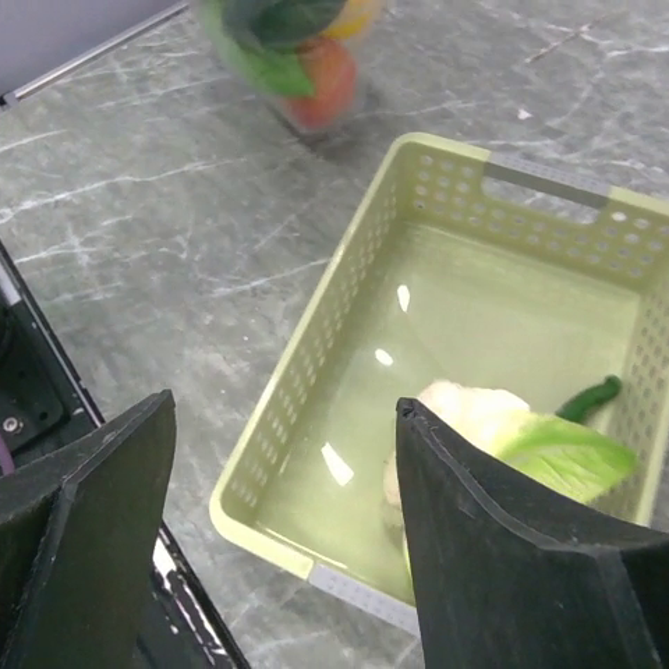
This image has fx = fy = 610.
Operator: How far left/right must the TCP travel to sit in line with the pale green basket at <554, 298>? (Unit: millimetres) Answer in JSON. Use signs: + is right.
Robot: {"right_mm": 189}
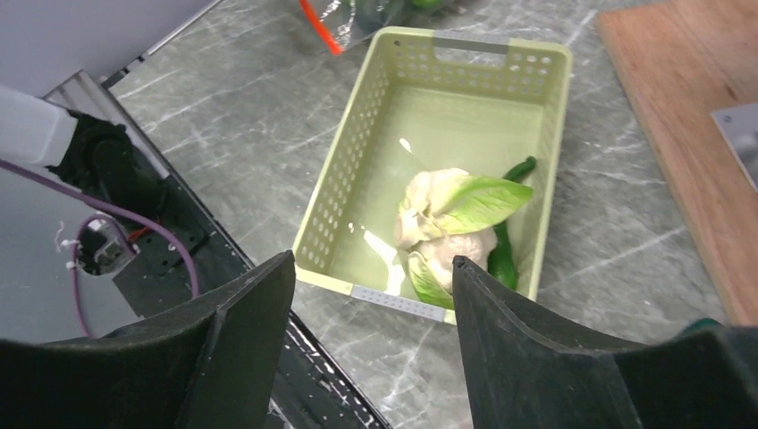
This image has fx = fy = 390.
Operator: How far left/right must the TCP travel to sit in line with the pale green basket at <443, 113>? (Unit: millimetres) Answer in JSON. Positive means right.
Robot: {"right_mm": 75}
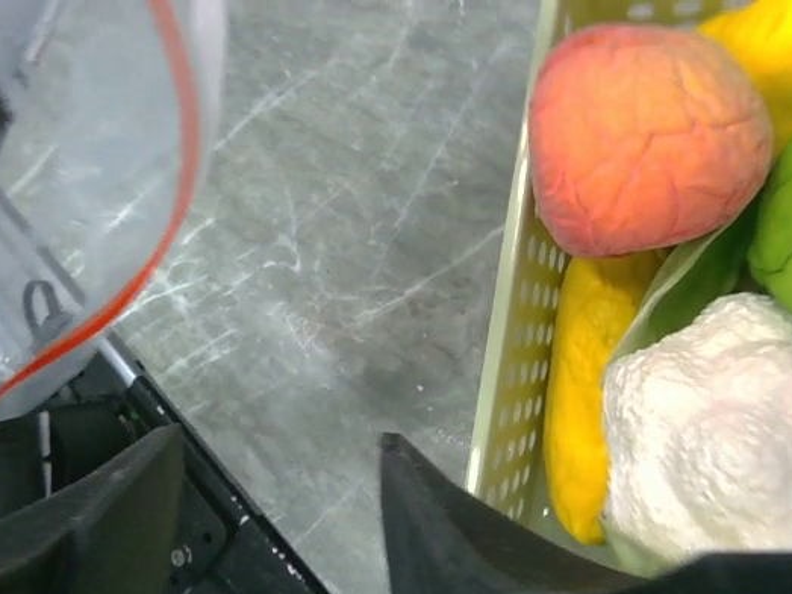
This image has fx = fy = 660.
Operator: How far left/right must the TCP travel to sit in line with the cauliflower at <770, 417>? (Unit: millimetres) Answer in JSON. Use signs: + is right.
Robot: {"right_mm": 122}
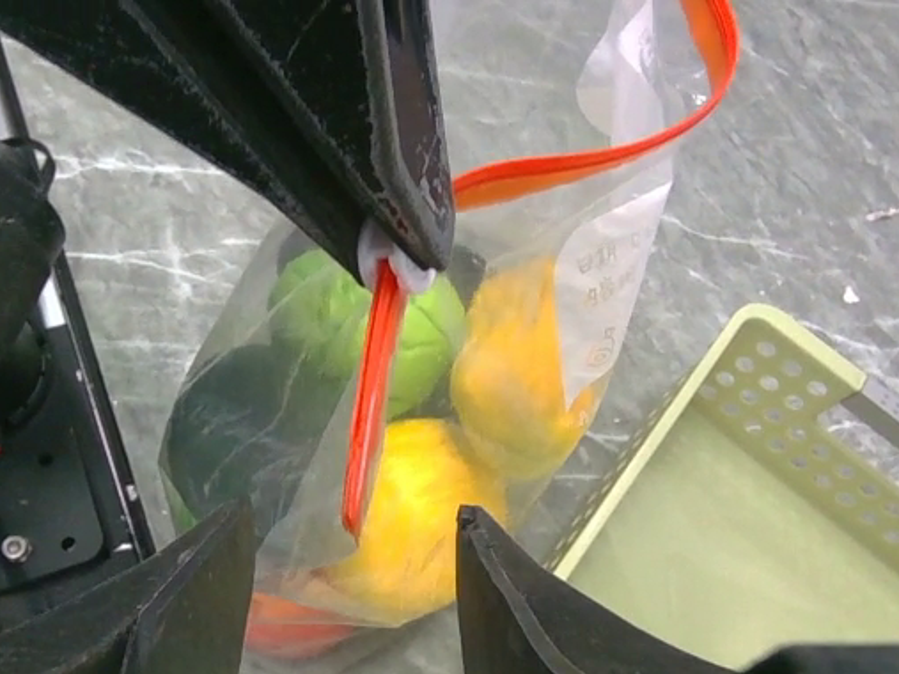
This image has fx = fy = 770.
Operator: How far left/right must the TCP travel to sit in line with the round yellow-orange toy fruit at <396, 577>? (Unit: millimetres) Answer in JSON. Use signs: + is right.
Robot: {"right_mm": 11}
